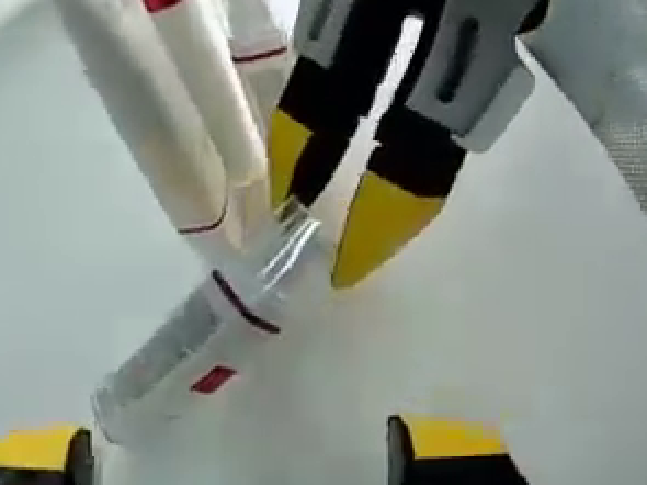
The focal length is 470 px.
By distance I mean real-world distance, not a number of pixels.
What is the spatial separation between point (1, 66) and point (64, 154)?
0.385 m

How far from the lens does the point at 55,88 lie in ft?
1.386

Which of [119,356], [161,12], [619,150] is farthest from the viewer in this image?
[619,150]

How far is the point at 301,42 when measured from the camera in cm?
16.0

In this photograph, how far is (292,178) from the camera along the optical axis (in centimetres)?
17.3

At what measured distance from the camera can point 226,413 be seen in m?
0.186

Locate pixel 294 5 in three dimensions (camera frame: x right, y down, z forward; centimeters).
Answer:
(-2.1, -23.8, 42.5)

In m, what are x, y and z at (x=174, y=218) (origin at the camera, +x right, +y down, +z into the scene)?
(-0.068, -0.011, 0.204)

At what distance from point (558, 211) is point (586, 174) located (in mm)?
36

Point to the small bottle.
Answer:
(202,343)

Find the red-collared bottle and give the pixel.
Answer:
[187,58]

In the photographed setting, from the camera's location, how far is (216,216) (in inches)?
8.25

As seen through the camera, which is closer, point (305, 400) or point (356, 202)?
point (356, 202)

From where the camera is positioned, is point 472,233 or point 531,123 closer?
point 472,233

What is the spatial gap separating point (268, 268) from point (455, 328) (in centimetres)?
8.8

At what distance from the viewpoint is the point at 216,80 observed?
0.689ft

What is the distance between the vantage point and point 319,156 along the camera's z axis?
0.172 metres

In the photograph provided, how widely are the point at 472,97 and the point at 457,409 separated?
0.117 meters

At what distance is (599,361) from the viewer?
0.562 feet

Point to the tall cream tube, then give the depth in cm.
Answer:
(121, 47), 13.5 cm
